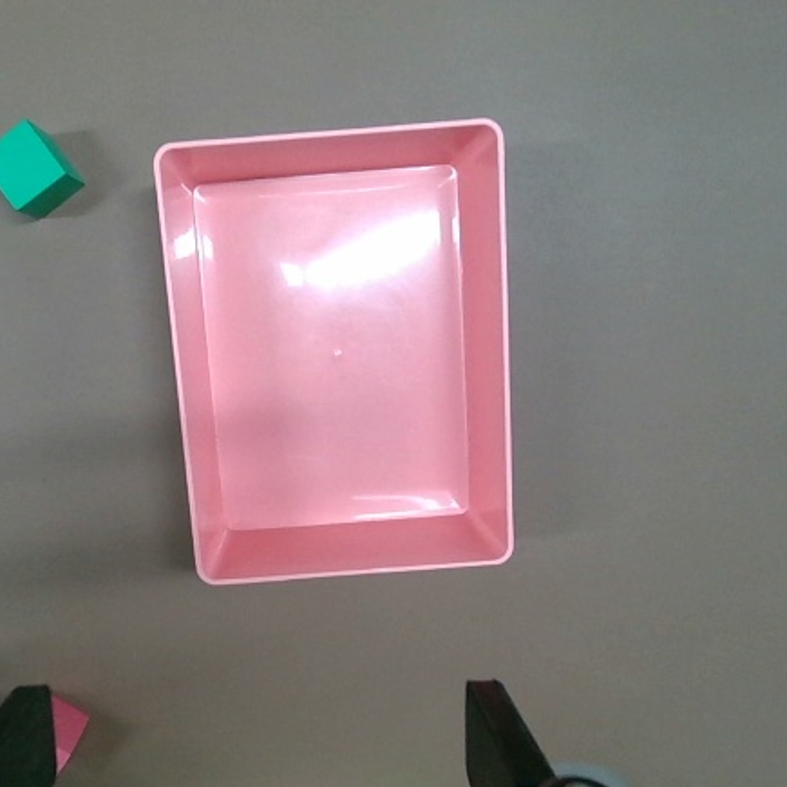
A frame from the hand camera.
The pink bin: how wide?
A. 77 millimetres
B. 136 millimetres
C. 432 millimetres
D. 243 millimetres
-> D.
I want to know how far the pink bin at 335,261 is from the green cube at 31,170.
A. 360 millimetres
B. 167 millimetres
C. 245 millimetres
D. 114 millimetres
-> C.
